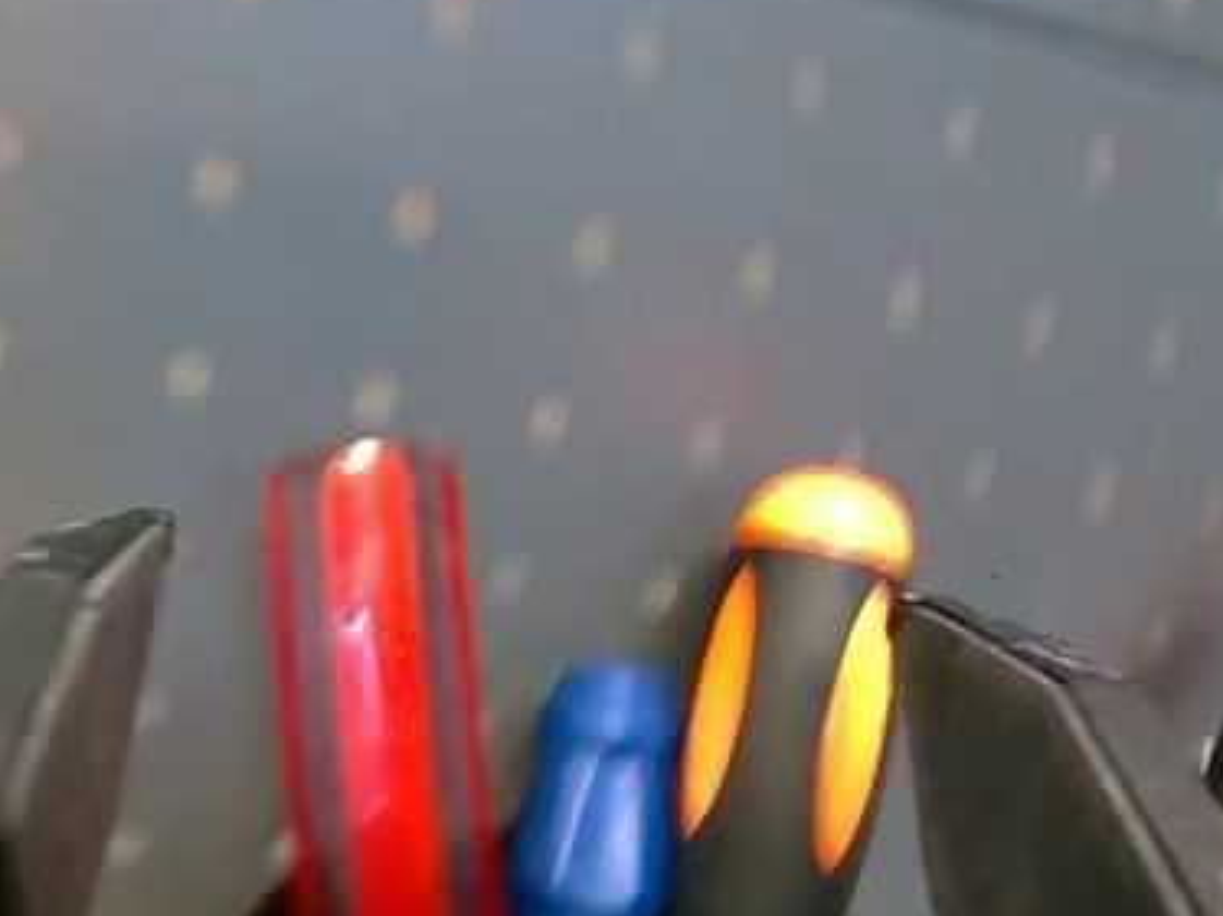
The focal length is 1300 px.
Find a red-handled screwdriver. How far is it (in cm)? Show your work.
Position in the image: (799, 672)
Edges: (683, 781), (872, 820)
Size in pixels = √((872 - 683)² + (820 - 781)²) = 193 px
Actual size ≈ 2.3 cm
Depth = focal length · actual size / size in pixels = 1300 · 2.3 / 193 = 15.5 cm
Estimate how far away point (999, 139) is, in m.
0.172
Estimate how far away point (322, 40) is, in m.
0.150
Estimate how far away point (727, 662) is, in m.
0.161
